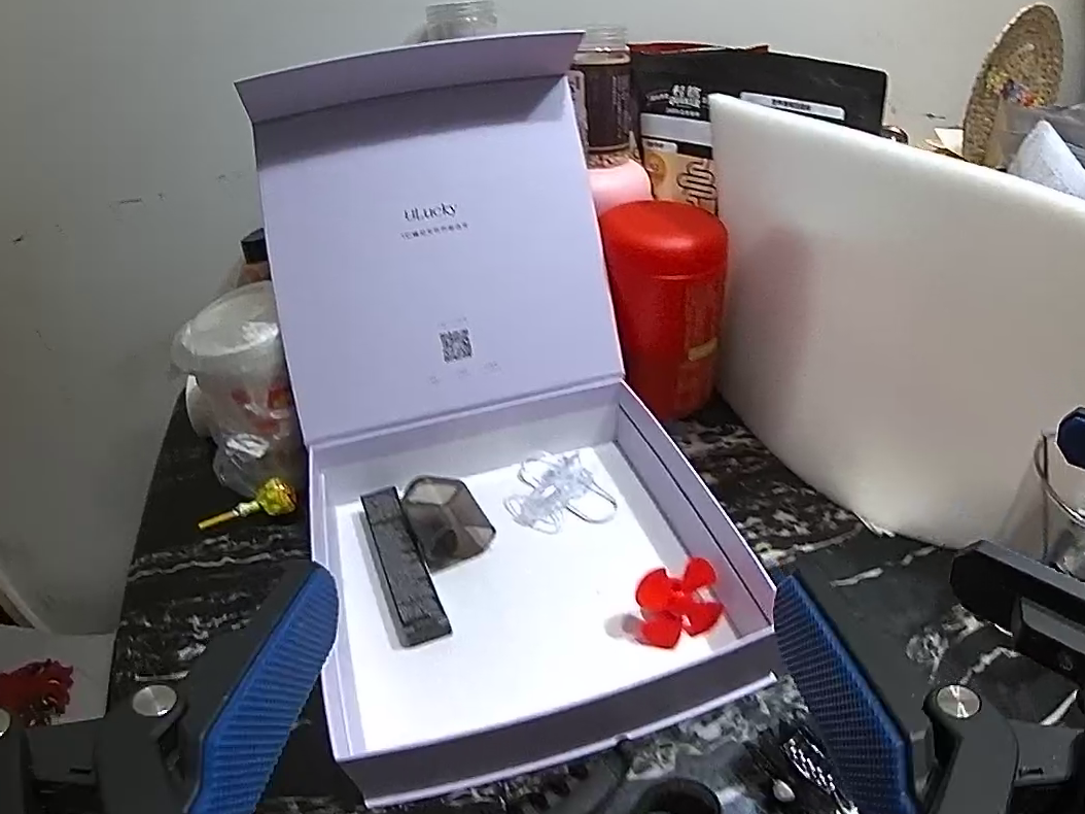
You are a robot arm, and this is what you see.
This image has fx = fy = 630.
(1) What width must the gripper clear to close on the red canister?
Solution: 7.9 cm
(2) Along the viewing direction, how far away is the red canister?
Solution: 40.9 cm
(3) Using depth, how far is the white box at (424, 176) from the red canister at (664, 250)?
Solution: 16.7 cm
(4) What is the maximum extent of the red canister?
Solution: 16.0 cm
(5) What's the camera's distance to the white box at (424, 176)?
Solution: 39.4 cm
